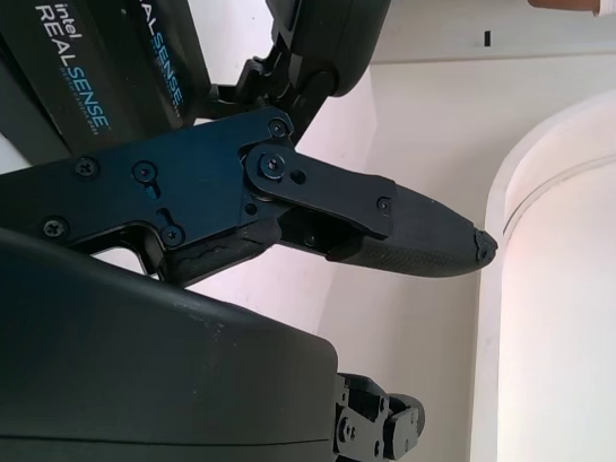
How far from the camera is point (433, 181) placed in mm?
1121

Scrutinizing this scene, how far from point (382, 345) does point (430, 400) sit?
0.141 metres

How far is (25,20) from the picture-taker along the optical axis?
171 mm

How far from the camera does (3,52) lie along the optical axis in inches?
7.14

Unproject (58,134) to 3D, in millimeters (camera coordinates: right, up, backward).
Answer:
(-119, 46, -209)

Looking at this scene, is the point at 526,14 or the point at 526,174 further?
the point at 526,14

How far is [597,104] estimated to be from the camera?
0.906m

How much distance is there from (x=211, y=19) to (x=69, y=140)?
0.219 meters

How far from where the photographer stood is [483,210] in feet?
3.414

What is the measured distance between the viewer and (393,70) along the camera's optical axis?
4.490 ft

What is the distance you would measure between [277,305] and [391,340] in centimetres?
40.5

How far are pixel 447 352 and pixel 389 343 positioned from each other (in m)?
0.116

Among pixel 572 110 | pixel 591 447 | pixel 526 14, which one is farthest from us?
pixel 526 14

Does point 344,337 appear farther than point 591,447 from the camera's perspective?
Yes

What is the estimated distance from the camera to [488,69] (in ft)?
4.161

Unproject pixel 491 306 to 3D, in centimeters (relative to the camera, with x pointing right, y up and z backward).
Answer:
(31.7, -13.1, -77.1)

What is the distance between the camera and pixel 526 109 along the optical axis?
115.3 centimetres

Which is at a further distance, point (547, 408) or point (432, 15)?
point (432, 15)

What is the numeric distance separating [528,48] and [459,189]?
20.73 inches

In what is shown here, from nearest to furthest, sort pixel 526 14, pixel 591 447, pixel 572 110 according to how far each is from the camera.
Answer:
pixel 591 447
pixel 572 110
pixel 526 14

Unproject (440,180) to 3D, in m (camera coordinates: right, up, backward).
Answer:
(0.331, 0.128, -1.118)

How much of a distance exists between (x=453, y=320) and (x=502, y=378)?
0.467ft

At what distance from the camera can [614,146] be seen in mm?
983
